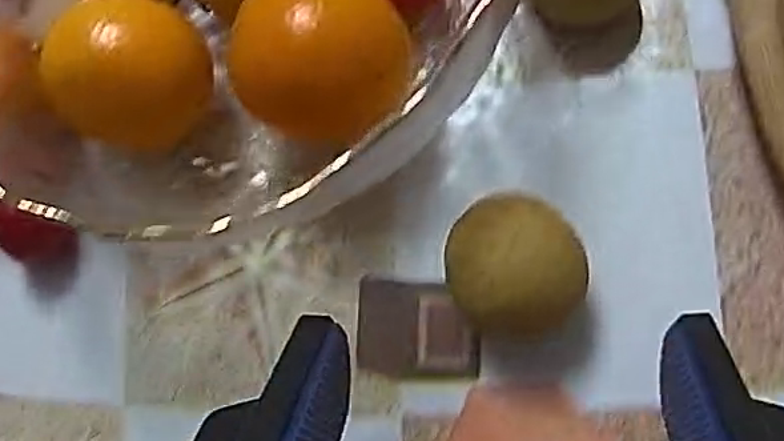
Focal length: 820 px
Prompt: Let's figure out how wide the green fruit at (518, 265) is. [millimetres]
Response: 26 mm

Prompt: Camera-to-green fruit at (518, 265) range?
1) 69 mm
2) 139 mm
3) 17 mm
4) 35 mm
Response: 2) 139 mm

